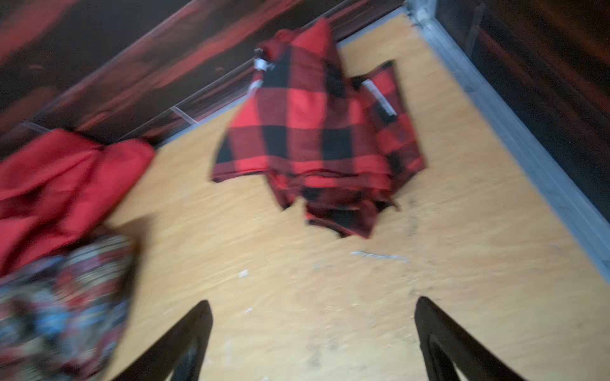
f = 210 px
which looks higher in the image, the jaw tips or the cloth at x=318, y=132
The cloth at x=318, y=132
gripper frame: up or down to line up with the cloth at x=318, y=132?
Up
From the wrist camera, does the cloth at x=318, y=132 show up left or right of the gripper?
Right
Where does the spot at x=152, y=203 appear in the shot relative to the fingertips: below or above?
Above
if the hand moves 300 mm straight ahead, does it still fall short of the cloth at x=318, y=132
No
